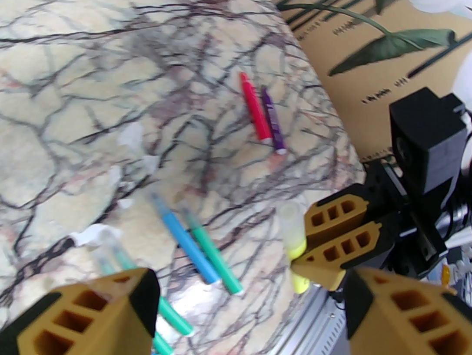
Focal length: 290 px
- If a box is put right beside the purple pen @ (267, 102) on its right-hand side in the picture, is it horizontally closer to the blue pen @ (178, 232) than the purple pen @ (267, 102) is? Answer in JSON.
- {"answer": "no"}
- Turn this picture upside down. Is the purple pen @ (267, 102) then on the right or left of the blue pen @ (178, 232)? Answer in JSON.
- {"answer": "left"}
- Picture a shutter sliding down over the image from the top. Which gets covered first: the purple pen @ (267, 102) or the blue pen @ (178, 232)? Answer in JSON.
- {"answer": "the purple pen"}
